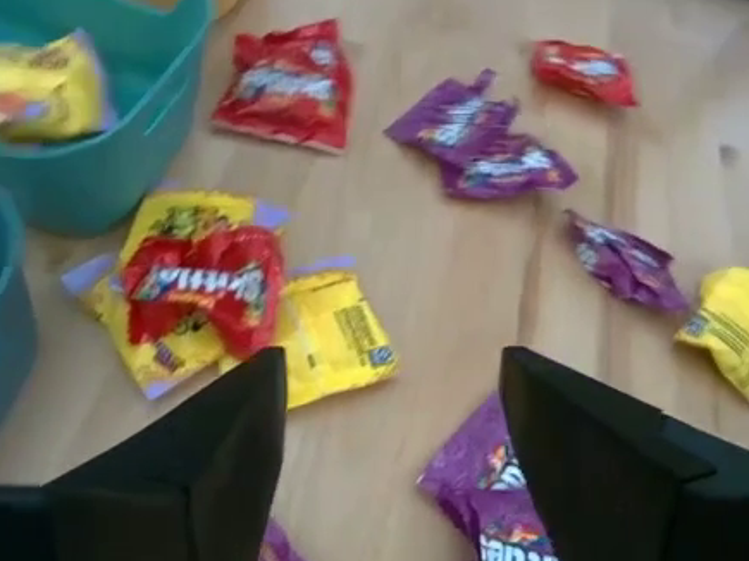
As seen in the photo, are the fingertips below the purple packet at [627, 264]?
Yes.
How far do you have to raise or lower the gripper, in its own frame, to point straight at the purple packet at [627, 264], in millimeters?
The up/down move of the end effector in its own frame that lines it up with the purple packet at [627, 264] is 48 mm down.
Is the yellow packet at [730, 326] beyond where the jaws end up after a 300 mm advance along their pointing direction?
No
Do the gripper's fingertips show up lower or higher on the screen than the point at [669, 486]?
The gripper's fingertips are higher in the frame.
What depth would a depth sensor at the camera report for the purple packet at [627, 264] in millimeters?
Close to 327 mm.
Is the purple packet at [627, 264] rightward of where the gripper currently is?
Yes
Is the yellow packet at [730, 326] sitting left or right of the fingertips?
My answer: right.
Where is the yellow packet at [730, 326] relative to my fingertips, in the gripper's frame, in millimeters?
The gripper should go 201 mm right, 73 mm down and 183 mm forward.
